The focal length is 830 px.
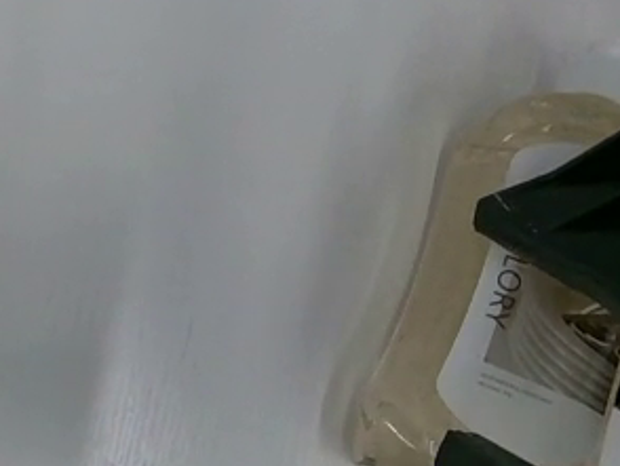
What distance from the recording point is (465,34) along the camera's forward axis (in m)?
0.349

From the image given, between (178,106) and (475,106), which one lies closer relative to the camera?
(178,106)

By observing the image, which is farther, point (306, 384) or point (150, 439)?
point (306, 384)

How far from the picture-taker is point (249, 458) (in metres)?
0.285

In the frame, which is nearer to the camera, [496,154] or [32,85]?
[32,85]

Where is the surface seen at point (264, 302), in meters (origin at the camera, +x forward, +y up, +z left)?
(0.295, -0.025, 0.017)

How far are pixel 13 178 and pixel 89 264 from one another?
3.7 centimetres

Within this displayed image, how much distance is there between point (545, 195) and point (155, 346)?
0.138 metres

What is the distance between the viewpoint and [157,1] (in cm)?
29.0

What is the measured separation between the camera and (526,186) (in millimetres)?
283

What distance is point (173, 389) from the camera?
276mm

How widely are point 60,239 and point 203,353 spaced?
0.205ft

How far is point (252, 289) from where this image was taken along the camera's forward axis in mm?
294

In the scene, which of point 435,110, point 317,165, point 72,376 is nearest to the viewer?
point 72,376

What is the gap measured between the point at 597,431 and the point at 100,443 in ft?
0.570

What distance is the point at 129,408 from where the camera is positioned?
26.8 cm

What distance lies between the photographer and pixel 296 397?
29.6 centimetres

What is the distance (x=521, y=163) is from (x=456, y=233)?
3.6 centimetres

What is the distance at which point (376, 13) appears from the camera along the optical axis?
330 millimetres

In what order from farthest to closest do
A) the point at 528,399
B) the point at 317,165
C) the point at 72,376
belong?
the point at 317,165, the point at 528,399, the point at 72,376

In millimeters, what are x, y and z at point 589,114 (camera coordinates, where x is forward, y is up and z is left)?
(331, 43, -105)

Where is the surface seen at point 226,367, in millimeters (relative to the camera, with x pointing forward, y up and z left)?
(286, -48, 30)

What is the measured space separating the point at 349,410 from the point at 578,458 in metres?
0.082
